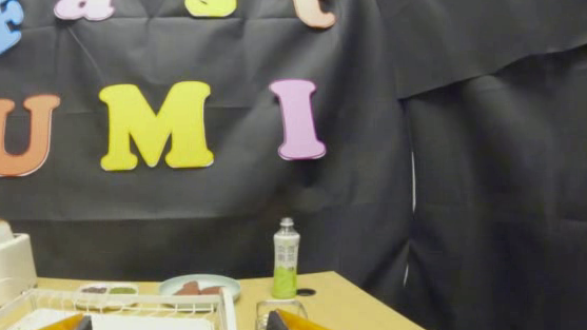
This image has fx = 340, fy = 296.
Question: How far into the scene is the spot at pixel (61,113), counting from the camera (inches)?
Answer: 33.0 in

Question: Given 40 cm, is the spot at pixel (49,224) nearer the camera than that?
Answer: nope

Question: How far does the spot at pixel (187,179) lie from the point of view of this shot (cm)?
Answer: 96.4 cm

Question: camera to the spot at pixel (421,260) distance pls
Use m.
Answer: 1.096 m

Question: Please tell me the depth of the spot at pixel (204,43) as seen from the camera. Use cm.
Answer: 102.7 cm

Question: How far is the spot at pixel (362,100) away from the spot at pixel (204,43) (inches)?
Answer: 22.7 in

